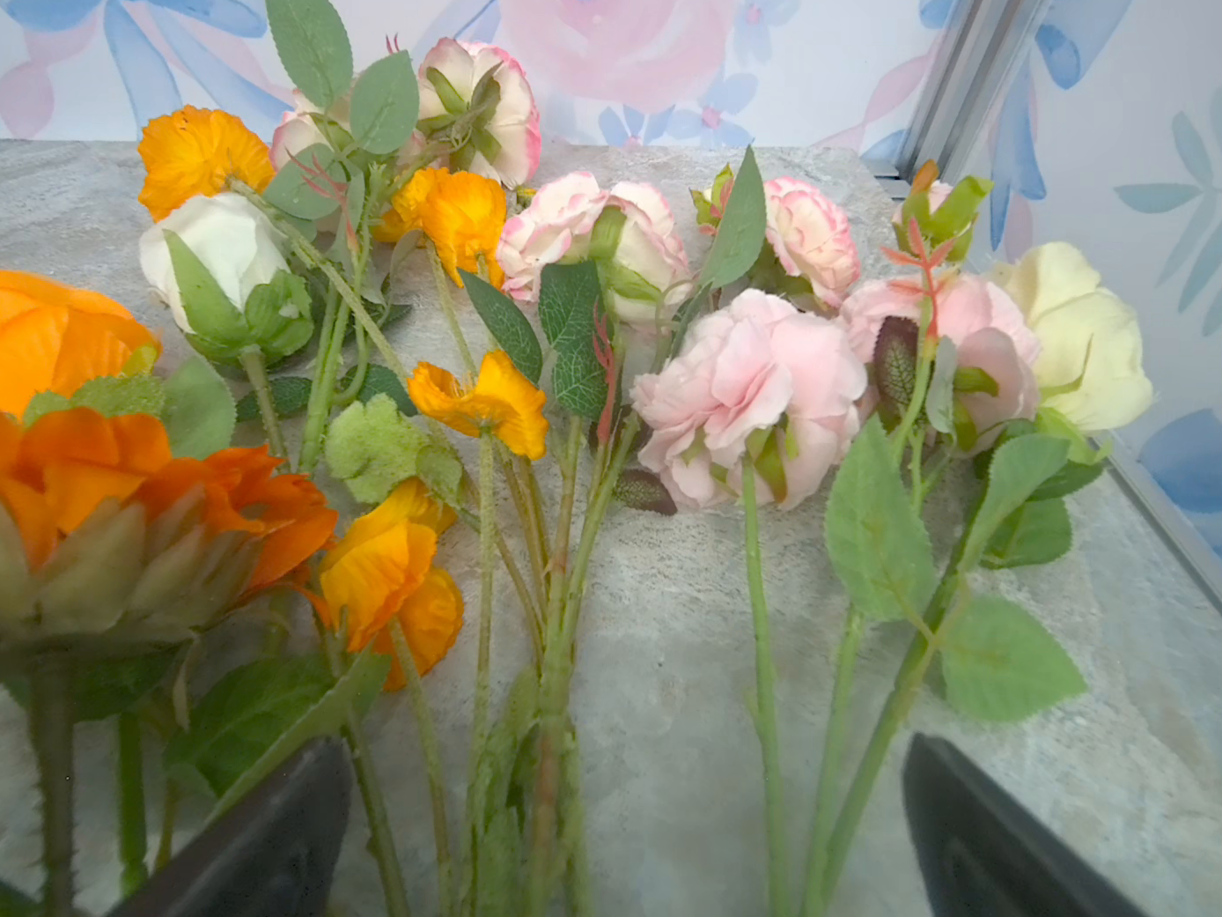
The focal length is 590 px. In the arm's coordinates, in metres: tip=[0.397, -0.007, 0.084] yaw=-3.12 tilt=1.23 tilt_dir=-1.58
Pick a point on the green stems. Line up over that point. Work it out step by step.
Green stems: at (553, 729)
Going straight down, the gripper lands at: (600, 863)
Offset right in the image ≈ -0.013 m
Offset up in the image ≈ 0.022 m
Image right, in the arm's axes = (cos(yaw), sin(yaw)) = (cos(-3.12), sin(-3.12)) = (-1.000, -0.022)
Image up, in the arm's axes = (-sin(yaw), cos(yaw)) = (0.022, -1.000)
Move = offset right · image right + offset up · image up = -0.013 · (-1.000, -0.022) + 0.022 · (0.022, -1.000) = (0.013, -0.022) m
Target = tip + move = (0.397, -0.007) + (0.013, -0.022) = (0.410, -0.029) m
Distance to move = √(0.013² + (-0.022)²) = 0.026 m
Lined up before the move (within 0.02 m)? 0.026 ≥ 0.02, so no
